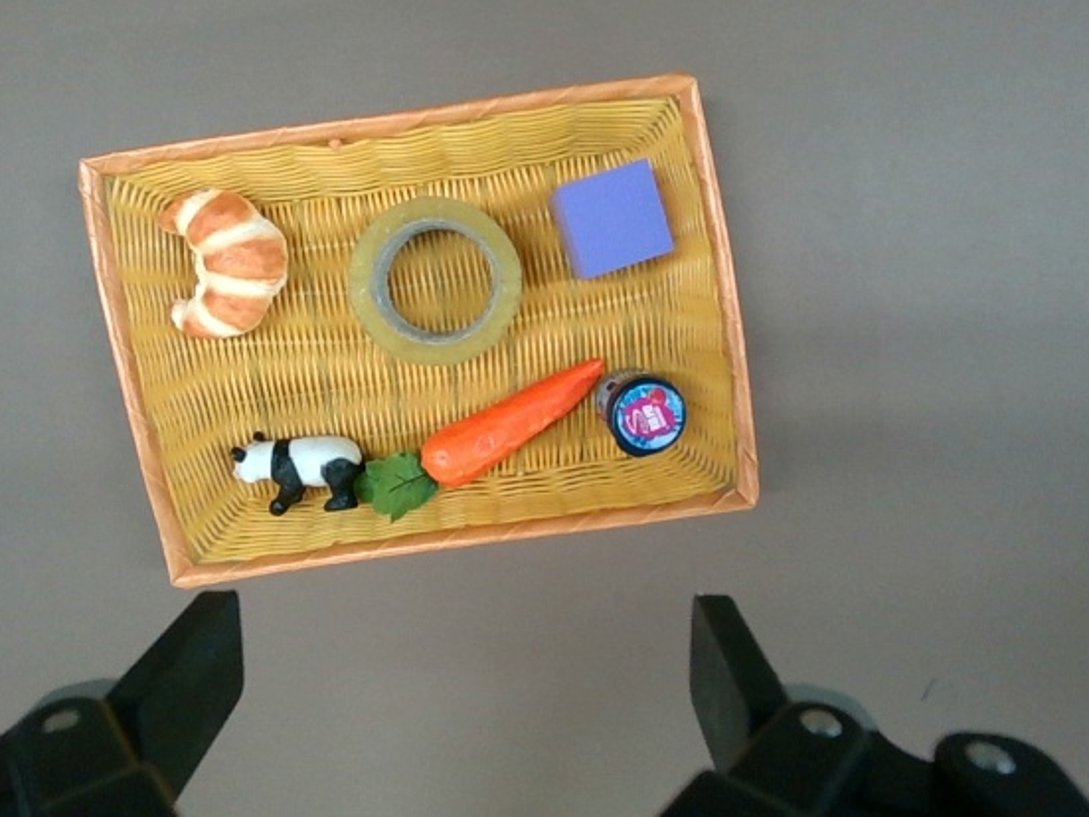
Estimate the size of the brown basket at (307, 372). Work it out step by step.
Actual size ~ 39.8 cm
Edge pixels: (120, 375), (734, 286)
Size in the image = sqrt((734 - 120)**2 + (375 - 286)**2) = 620 px
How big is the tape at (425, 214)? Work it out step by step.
Actual size ~ 11.0 cm
Edge pixels: (350, 280), (520, 280)
Size in the image = 520 - 350 = 170 px
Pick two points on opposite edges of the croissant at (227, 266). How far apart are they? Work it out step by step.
Actual size ~ 9.6 cm
Edge pixels: (216, 190), (237, 335)
Size in the image = sqrt((237 - 216)**2 + (335 - 190)**2) = 147 px
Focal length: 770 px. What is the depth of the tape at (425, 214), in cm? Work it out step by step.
Distance = focal length * actual size / size in the image = 770 * 11.0 / 170 = 49.8 cm
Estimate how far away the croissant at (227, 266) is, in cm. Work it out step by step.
Distance = focal length * actual size / size in the image = 770 * 9.6 / 147 = 50.3 cm
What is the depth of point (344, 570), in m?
0.57
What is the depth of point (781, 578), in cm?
57.2
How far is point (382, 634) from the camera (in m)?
0.57
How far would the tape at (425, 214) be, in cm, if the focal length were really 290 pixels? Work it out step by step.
Distance = focal length * actual size / size in the image = 290 * 11.0 / 170 = 18.8 cm
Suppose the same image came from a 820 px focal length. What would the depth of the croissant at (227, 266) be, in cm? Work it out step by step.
Distance = focal length * actual size / size in the image = 820 * 9.6 / 147 = 53.6 cm
